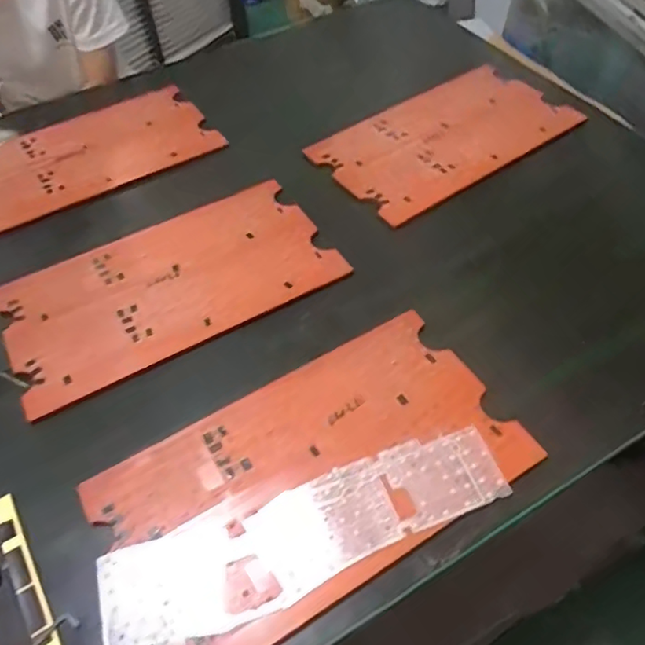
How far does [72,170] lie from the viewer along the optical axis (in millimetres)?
1054

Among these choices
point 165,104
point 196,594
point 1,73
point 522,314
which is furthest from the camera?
point 1,73

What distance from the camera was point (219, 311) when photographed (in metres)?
0.805

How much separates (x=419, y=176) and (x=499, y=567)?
84.5 cm

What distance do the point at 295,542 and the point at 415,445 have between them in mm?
171

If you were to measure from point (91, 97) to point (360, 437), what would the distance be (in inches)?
37.89

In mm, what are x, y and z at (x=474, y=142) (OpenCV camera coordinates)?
(269, -317, 998)

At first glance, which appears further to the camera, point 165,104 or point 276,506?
point 165,104

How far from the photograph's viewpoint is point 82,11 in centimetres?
121.0

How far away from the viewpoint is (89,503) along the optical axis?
64.3cm

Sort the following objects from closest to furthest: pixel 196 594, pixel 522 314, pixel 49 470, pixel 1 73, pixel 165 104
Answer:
pixel 196 594 → pixel 49 470 → pixel 522 314 → pixel 165 104 → pixel 1 73

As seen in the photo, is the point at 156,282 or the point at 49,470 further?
the point at 156,282

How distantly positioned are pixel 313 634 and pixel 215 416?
0.265 m

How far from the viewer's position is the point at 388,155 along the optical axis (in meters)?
1.010

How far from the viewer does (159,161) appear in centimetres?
106.5

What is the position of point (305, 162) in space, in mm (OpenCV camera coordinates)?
(-29, -286, 1022)

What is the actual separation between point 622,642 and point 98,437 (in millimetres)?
1174

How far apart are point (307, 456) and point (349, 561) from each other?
0.125 metres

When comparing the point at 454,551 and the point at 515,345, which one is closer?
the point at 454,551

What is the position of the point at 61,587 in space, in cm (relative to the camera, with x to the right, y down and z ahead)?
(-26.6, 27.1, 59.3)

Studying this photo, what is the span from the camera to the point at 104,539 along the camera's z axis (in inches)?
24.71

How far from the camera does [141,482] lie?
650 millimetres

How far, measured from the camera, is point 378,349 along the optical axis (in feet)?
2.428
